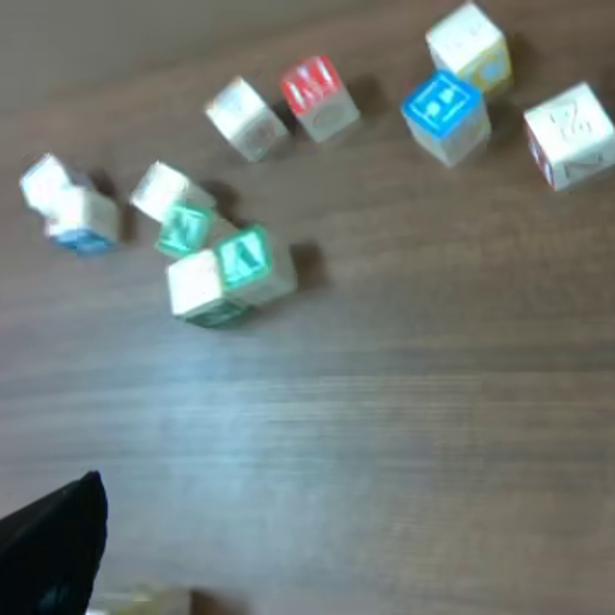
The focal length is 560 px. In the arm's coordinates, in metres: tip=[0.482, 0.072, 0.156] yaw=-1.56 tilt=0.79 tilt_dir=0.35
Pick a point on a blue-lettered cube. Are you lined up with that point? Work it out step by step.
Blue-lettered cube: pixel (443, 110)
Spot straight below the gripper: (492, 495)
Error right in the image: about -0.010 m
Error up in the image: about 0.180 m
Image right, in the arm's axes = (cos(yaw), sin(yaw)) = (cos(-1.56), sin(-1.56)) = (0.011, -1.000)
Image up, in the arm's axes = (-sin(yaw), cos(yaw)) = (1.000, 0.011)
Move = error right * image right + error up * image up = -0.010 * (0.011, -1.000) + 0.180 * (1.000, 0.011) = (0.180, 0.012) m
Target = tip + move = (0.482, 0.072) + (0.180, 0.012) = (0.662, 0.084) m
Length of the move = sqrt(0.180^2 + 0.012^2) = 0.180 m
Lined up (within 0.02 m)? 0.180 >= 0.02, so no
